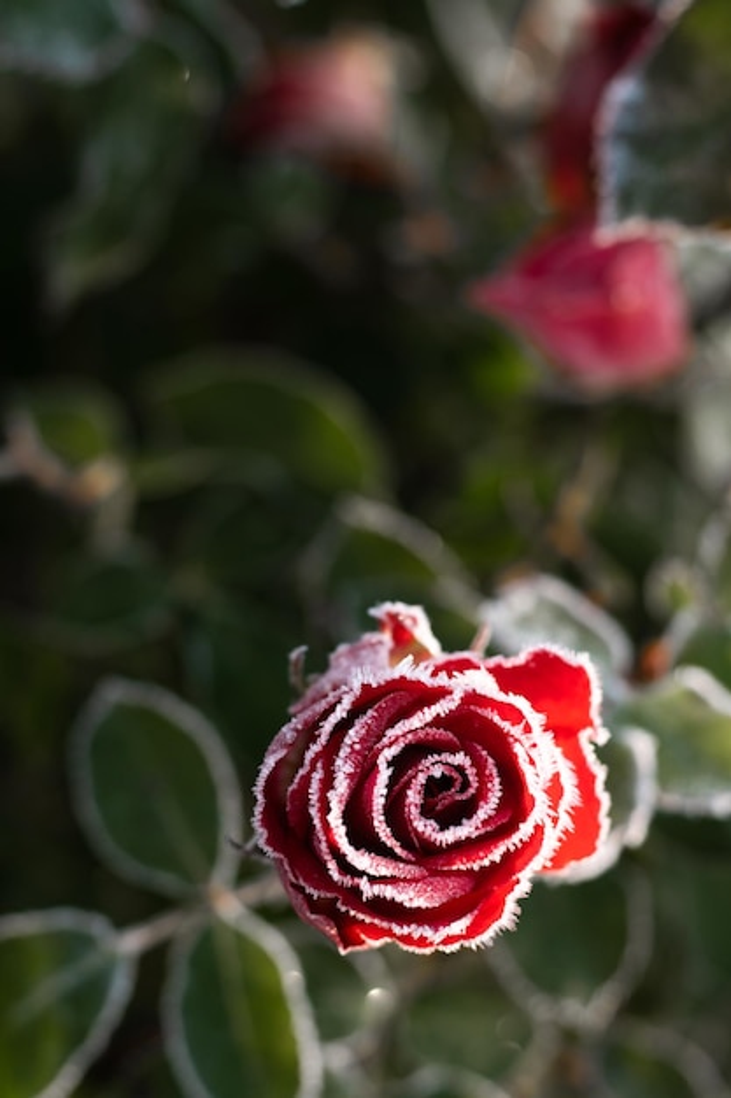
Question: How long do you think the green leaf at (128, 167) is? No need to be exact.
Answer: 2 inches

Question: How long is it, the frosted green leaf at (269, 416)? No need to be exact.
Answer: 2 inches

